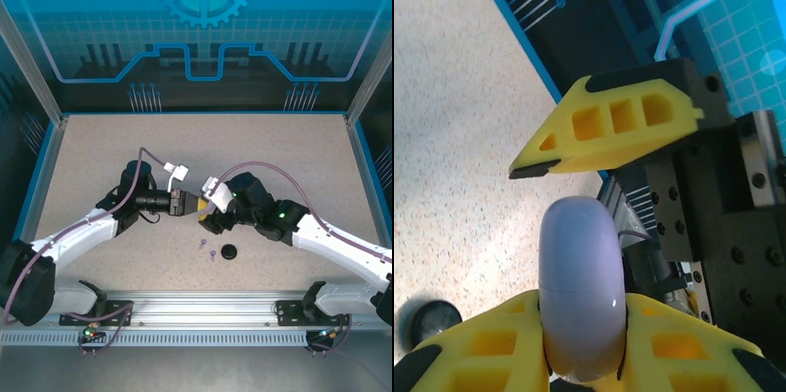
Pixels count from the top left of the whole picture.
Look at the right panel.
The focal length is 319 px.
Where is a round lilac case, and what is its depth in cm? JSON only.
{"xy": [581, 278], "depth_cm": 6.7}
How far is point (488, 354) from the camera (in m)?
0.07
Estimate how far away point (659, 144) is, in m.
0.12
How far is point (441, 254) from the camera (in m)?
0.30
